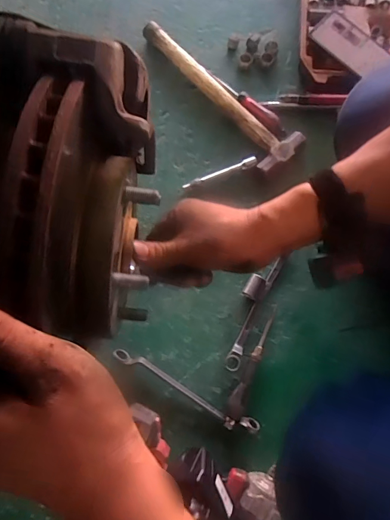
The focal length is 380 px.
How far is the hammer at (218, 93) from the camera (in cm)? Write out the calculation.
Edge pixels: (142, 34), (295, 150)
Physical size parallel to the image plane ≈ 36.8 cm
Size in the image = √((295 - 142)² + (150 - 34)²) = 192 px
Distance from the camera = focal length · physical size / size in the image = 380 · 36.8 / 192 = 72.8 cm
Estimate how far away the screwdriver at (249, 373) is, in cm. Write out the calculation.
Edge pixels: (270, 316), (237, 422)
Physical size parallel to the image plane ≈ 18.6 cm
Size in the image = √((270 - 237)² + (422 - 316)²) = 111 px
Distance from the camera = focal length · physical size / size in the image = 380 · 18.6 / 111 = 63.7 cm
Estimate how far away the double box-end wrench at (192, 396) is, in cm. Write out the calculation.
Edge pixels: (112, 352), (256, 432)
Physical size parallel to the image plane ≈ 27.0 cm
Size in the image = √((256 - 112)² + (432 - 352)²) = 165 px
Distance from the camera = focal length · physical size / size in the image = 380 · 27.0 / 165 = 62.2 cm
